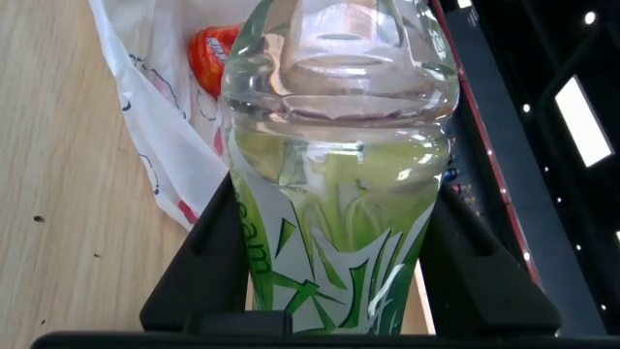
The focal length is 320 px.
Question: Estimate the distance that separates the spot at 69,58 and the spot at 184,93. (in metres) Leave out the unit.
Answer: 0.107

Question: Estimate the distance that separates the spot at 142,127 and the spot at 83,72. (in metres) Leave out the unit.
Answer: 0.049

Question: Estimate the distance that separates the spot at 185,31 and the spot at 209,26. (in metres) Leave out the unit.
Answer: 0.031

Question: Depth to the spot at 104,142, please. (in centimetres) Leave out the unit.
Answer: 20.4

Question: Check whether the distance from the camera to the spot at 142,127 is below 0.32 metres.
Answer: yes

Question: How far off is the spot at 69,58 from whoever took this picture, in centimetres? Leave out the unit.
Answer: 19.3

